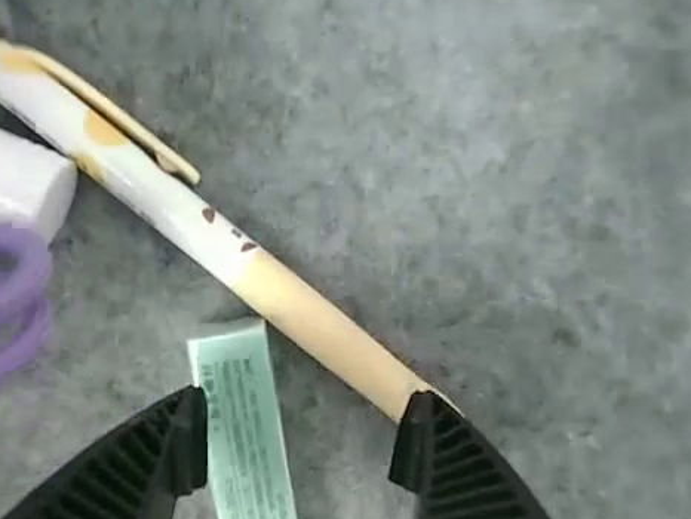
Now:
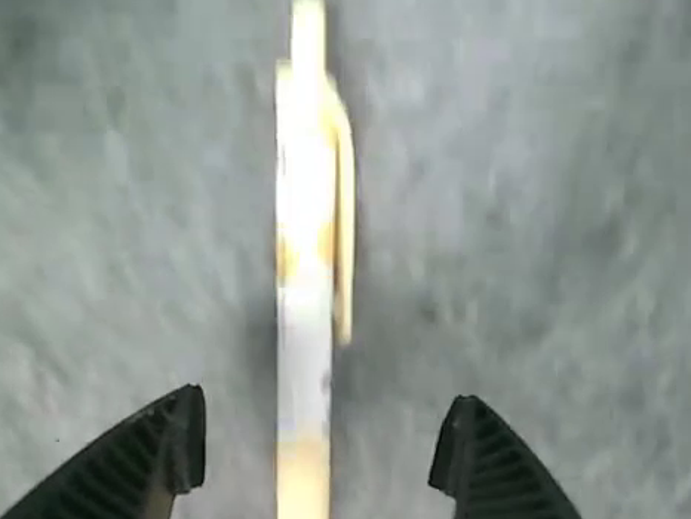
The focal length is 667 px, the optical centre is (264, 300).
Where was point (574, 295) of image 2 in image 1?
out of view
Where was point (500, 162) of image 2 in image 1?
[589, 187]
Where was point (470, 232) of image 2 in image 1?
[582, 254]
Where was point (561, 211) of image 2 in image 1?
[659, 216]
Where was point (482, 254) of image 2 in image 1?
[599, 271]
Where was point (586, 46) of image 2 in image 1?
[633, 74]
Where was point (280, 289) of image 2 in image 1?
moved
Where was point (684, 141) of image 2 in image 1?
out of view
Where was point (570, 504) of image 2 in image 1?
on the gripper
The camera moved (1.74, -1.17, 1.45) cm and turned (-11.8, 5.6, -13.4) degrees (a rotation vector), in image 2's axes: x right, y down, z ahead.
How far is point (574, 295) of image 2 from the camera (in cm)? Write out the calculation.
Match in image 1: out of view, so can't triangulate
Depth by eye: about 13.8 cm
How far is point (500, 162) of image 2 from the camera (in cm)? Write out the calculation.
Match in image 1: (589, 187)
Lens distortion: small
Without the rotation = (589, 187) rotated by (11.8, -5.6, 13.4) degrees = (558, 121)
Shift in x = 558 - 500 = 58 px
Pixels from centre = 558 - 264 = 294 px
Depth = (focal length * move right - pixels from centre * move ahead) / shift = (667 * 1.74 - 294 * 1.45) / 58 = (1160.58 - 426.3) / 58 = 734.28 / 58 = 12.7 cm
